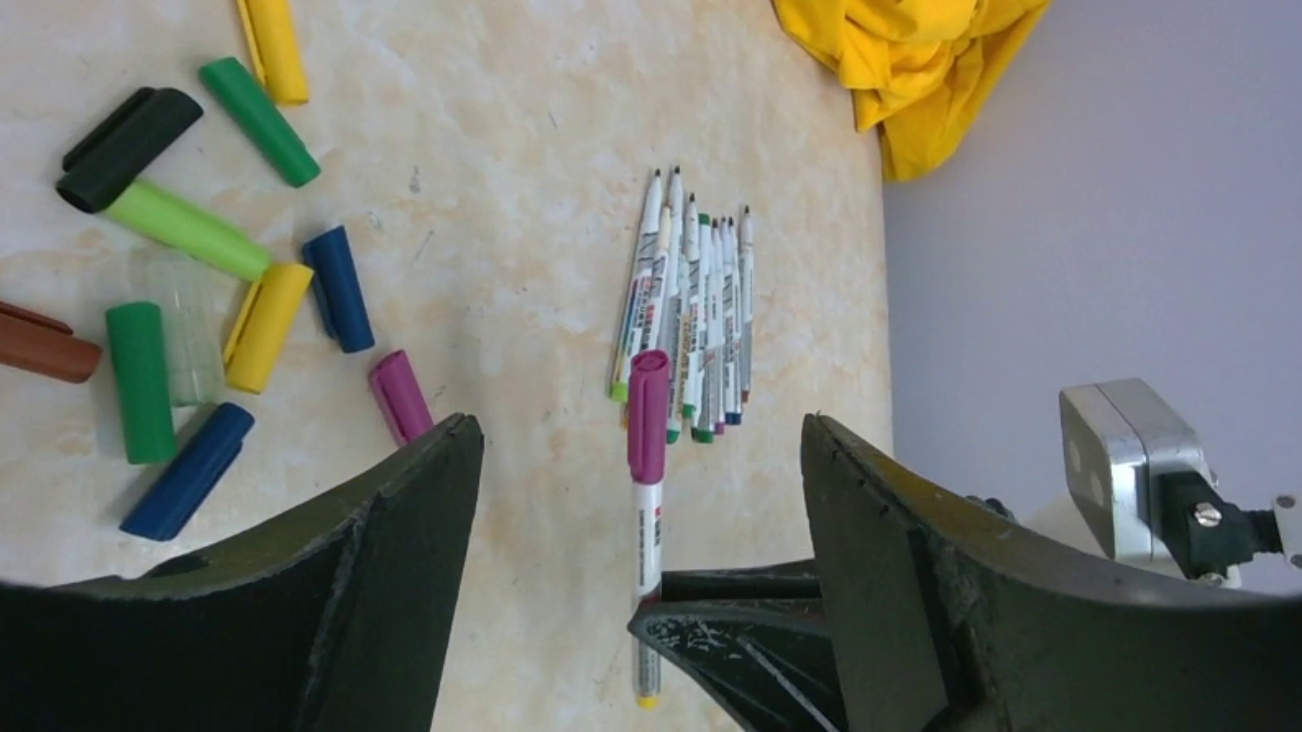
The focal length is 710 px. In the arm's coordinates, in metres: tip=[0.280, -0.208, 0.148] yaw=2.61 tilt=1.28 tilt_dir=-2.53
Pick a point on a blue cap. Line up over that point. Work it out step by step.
Blue cap: pixel (324, 248)
Going straight down, the gripper lands at: (299, 443)
Offset right in the picture ≈ -0.004 m
Offset up in the picture ≈ 0.062 m
Picture right, in the arm's axes = (cos(yaw), sin(yaw)) = (cos(2.61), sin(2.61)) = (-0.862, 0.507)
Picture up, in the arm's axes = (-sin(yaw), cos(yaw)) = (-0.507, -0.862)
Move = offset right × picture right + offset up × picture up = -0.004 × (-0.862, 0.507) + 0.062 × (-0.507, -0.862) = (-0.028, -0.055) m
Target = tip + move = (0.280, -0.208) + (-0.028, -0.055) = (0.252, -0.263) m
Length of the move = √((-0.028)² + (-0.055)²) = 0.062 m
Lined up before moving (within 0.02 m)? 0.062 ≥ 0.02, so no
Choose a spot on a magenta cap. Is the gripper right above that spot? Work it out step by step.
Magenta cap: pixel (649, 383)
Going straight down, the gripper lands at: (299, 443)
Offset right in the picture ≈ 0.049 m
Offset up in the picture ≈ 0.017 m
Picture right, in the arm's axes = (cos(yaw), sin(yaw)) = (cos(2.61), sin(2.61)) = (-0.862, 0.507)
Picture up, in the arm's axes = (-sin(yaw), cos(yaw)) = (-0.507, -0.862)
Move = offset right × picture right + offset up × picture up = 0.049 × (-0.862, 0.507) + 0.017 × (-0.507, -0.862) = (-0.051, 0.010) m
Target = tip + move = (0.280, -0.208) + (-0.051, 0.010) = (0.229, -0.198) m
Length of the move = √((-0.051)² + 0.010²) = 0.052 m
Lined up (within 0.02 m)? 0.052 ≥ 0.02, so no
